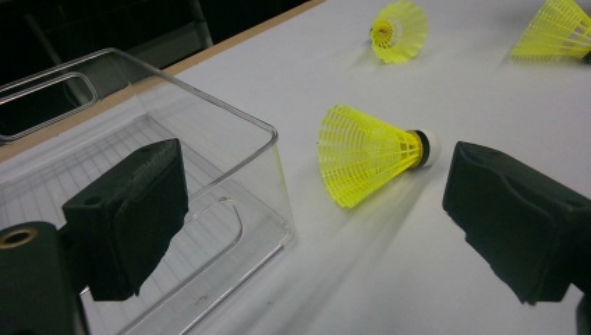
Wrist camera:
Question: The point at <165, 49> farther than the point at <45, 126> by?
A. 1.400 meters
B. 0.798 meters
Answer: A.

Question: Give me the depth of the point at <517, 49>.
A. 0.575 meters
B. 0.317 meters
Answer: B.

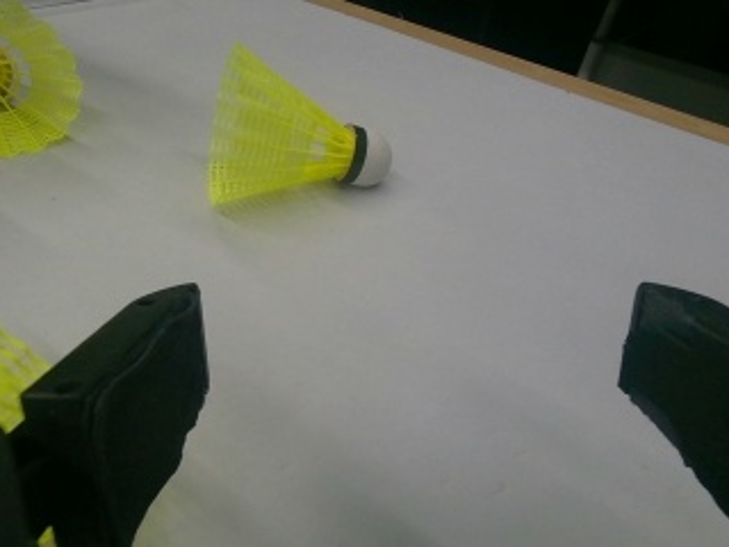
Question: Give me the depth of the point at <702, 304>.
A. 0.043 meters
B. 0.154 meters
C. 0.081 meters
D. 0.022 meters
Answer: C.

